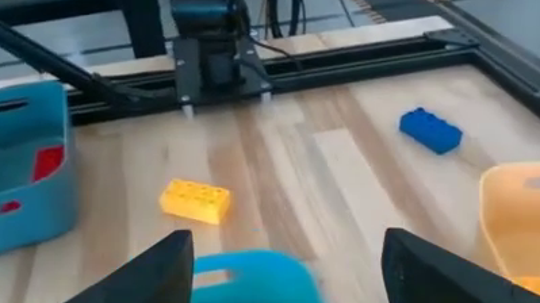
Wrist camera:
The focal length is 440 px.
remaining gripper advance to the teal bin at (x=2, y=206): 25.2 centimeters
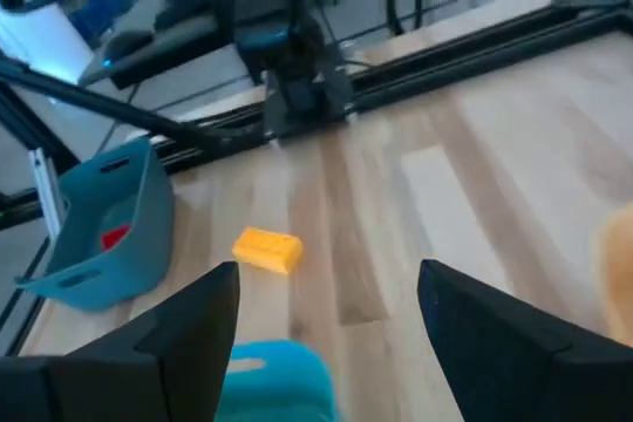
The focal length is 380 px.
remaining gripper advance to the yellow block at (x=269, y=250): 22.7 centimeters
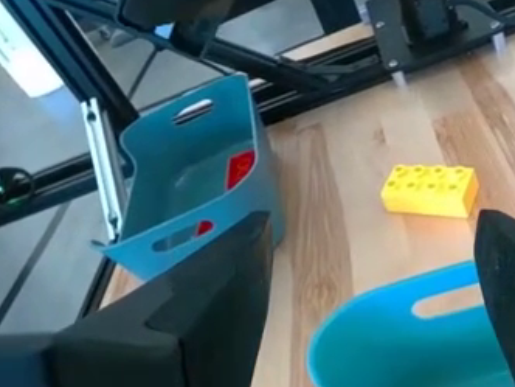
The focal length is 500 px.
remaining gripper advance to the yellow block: 23.2 centimeters
